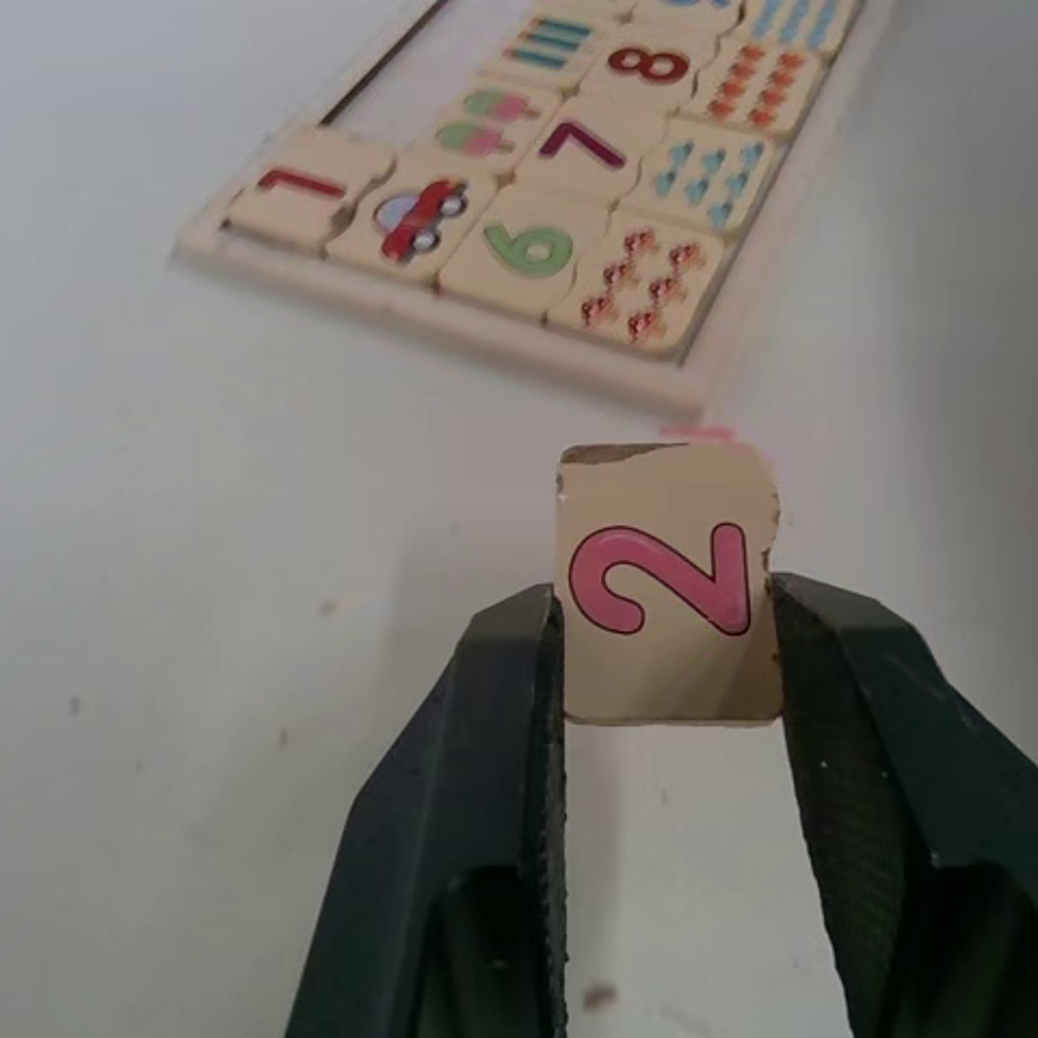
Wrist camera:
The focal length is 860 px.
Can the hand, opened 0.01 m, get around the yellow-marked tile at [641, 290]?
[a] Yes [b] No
b
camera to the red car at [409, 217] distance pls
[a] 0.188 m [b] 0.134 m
a
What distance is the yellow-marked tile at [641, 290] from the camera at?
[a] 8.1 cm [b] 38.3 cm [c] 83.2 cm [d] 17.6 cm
d
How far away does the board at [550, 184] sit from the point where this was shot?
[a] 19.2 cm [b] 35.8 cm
a
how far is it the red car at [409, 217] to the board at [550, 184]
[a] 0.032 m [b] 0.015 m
a
